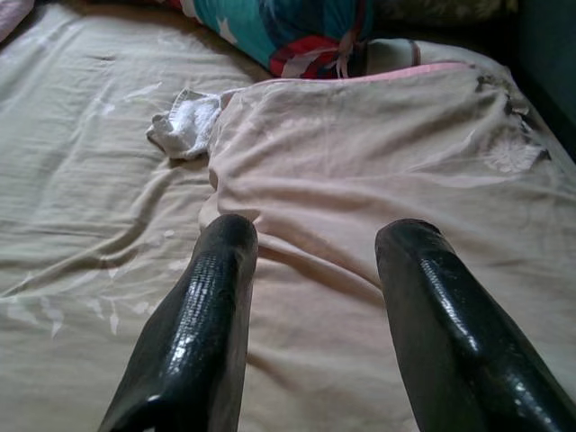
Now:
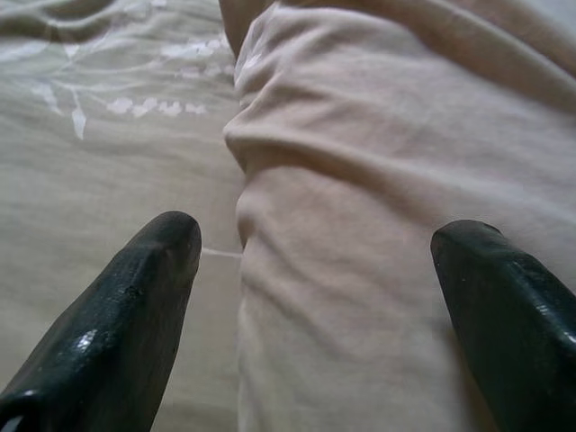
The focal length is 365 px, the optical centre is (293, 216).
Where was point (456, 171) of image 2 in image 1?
[306, 353]
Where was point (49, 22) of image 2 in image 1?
[101, 258]
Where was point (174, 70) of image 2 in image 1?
[176, 278]
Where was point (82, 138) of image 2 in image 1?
[115, 333]
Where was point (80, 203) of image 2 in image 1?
[111, 381]
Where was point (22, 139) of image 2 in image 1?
[78, 338]
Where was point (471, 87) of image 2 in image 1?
[321, 299]
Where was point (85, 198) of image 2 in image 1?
[114, 377]
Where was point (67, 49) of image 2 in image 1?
[110, 273]
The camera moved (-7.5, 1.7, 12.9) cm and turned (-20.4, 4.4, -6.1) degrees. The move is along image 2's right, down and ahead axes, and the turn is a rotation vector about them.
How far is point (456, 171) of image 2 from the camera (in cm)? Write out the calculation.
Match in image 1: (306, 353)
Lens distortion: small
Without the rotation = (306, 353) rotated by (20.4, -4.4, 6.1) degrees = (271, 216)
Parallax in x = 271 - 456 = -185 px
Pixels from centre = 271 - 293 = -22 px
Depth = (focal length * move right - pixels from centre * move ahead) / parallax = (365 * (-7.5) - (-22) * 12.9) / (-185) = (-2737.5 - (-283.8)) / (-185) = -2453.7 / (-185) = 13.3 cm
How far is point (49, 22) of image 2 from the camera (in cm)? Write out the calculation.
Match in image 1: (101, 258)
Lens distortion: small
Without the rotation = (101, 258) rotated by (20.4, -4.4, 6.1) degrees = (60, 101)
Parallax in y = 101 - 22 = 79 px
Pixels from centre = 101 - 216 = -115 px
Depth = (focal length * move down - pixels from centre * move ahead) / parallax = (365 * 1.7 - (-115) * 12.9) / 79 = (620.5 - (-1483.5)) / 79 = 2104 / 79 = 26.6 cm
